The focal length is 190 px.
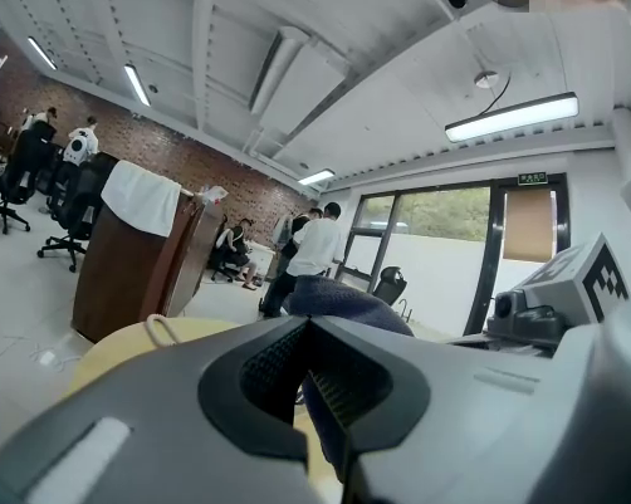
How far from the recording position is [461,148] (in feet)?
6.140

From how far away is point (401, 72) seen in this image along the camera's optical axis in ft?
4.027

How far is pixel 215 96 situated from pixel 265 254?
3.095 meters

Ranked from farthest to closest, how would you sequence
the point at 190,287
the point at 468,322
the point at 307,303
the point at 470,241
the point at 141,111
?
the point at 141,111, the point at 470,241, the point at 468,322, the point at 190,287, the point at 307,303

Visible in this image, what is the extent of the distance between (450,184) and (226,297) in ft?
11.779

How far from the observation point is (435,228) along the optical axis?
246.6cm

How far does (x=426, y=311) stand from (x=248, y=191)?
13.042ft

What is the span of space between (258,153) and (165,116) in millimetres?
2311

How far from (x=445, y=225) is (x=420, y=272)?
73.5cm

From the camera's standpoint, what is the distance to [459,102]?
128.4cm

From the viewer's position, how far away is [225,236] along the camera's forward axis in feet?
10.356

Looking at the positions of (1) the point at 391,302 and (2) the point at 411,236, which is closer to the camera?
(1) the point at 391,302

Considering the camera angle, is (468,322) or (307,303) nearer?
(307,303)

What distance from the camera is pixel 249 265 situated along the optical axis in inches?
130.21

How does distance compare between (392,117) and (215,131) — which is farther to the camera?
(215,131)

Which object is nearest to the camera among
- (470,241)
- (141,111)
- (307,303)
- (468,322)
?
(307,303)

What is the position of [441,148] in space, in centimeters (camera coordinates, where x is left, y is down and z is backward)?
(-173.1, -132.4, -205.8)

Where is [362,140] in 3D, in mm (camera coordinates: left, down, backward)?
(-731, -1654, -2491)

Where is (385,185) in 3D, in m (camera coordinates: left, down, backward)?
(-1.272, -1.173, -3.167)

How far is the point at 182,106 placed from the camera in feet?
8.336

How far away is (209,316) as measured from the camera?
1.769 metres

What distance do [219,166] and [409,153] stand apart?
3.700 metres

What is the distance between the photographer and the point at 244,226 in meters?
3.517
